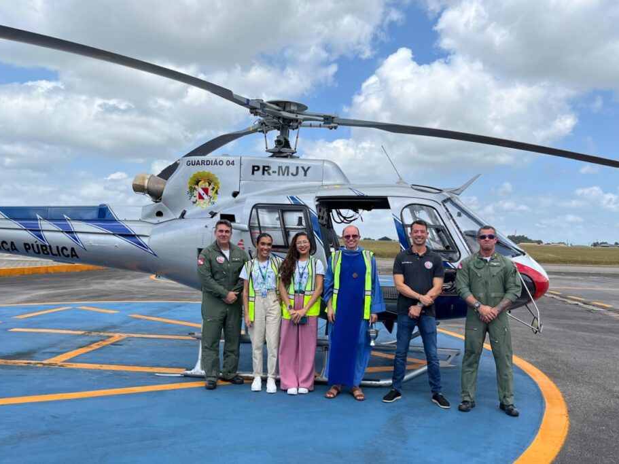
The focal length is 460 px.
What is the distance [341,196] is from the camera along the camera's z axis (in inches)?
236

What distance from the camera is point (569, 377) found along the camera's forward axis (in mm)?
6355

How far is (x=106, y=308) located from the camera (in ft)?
35.8

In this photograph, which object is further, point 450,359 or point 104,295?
point 104,295

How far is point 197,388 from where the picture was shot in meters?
5.35

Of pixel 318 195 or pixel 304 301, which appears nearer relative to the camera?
pixel 304 301

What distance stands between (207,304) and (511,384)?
3499 mm

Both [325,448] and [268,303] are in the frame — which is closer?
[325,448]

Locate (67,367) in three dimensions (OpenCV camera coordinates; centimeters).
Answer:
(-325, 181, 606)

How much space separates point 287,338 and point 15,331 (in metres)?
5.87

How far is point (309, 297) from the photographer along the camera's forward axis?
16.9ft

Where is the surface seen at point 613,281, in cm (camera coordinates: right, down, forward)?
(1468, 239, 2244)

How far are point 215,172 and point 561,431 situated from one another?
528 cm

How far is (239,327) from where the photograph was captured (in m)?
5.56

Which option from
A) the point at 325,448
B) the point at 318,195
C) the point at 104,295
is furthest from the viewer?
the point at 104,295

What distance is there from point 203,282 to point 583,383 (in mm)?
5094

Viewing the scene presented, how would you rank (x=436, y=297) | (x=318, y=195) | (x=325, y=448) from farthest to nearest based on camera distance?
(x=318, y=195) > (x=436, y=297) > (x=325, y=448)

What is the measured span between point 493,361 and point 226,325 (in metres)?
4.18

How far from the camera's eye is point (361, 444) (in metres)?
3.98

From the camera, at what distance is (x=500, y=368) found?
4900 mm

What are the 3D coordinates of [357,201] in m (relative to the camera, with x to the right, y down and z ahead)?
(0.63, -0.40, 6.04)

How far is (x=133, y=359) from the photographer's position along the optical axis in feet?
21.6

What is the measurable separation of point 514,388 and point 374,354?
7.36 ft
